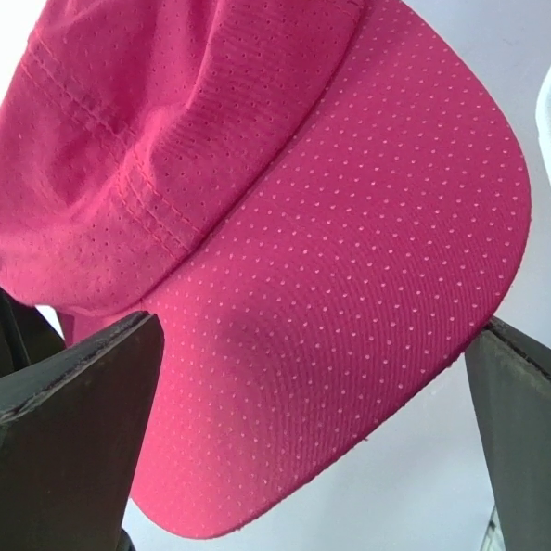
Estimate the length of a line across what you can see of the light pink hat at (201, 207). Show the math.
Actual size: about 14.9 cm
Endpoints: (54, 307), (444, 43)
Size in the image = sqrt((444 - 54)^2 + (307 - 43)^2) = 471 px
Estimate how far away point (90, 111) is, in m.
0.185
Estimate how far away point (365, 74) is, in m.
0.162
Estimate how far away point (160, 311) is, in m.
0.184
